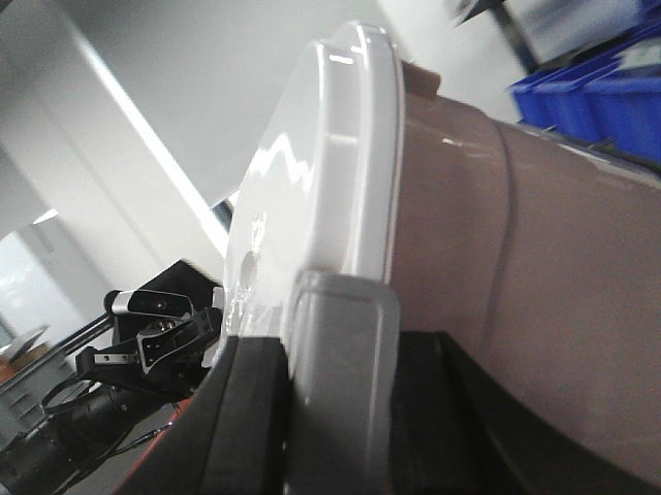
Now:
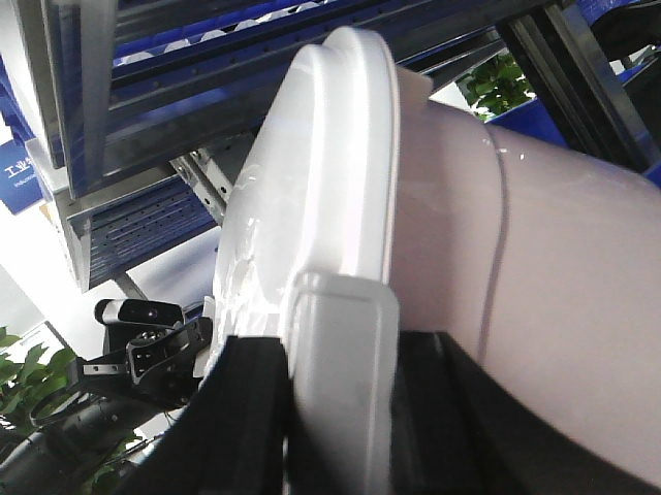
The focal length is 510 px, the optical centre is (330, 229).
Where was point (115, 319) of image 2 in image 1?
[124, 309]
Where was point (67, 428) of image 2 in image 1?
[77, 417]
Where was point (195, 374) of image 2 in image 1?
[204, 365]
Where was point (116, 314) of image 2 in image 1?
[125, 305]
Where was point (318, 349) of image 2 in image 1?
moved
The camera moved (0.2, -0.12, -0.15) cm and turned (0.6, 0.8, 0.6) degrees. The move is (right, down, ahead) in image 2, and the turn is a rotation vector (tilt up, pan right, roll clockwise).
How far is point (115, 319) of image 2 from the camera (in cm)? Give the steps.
In image 1: (124, 309)
Lens distortion: small
Without the rotation = (124, 309) rotated by (-0.6, -0.8, -0.6) degrees = (116, 317)
Disparity in y = 317 - 319 = -2 px, too small to triangulate
Depth ≈ 46.0 cm
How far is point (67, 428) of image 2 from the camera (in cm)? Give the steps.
In image 1: (77, 417)
Lens distortion: small
Without the rotation = (77, 417) rotated by (-0.6, -0.8, -0.6) degrees = (69, 427)
Disparity in x = 69 - 67 = 2 px, too small to triangulate
Depth ≈ 45.4 cm
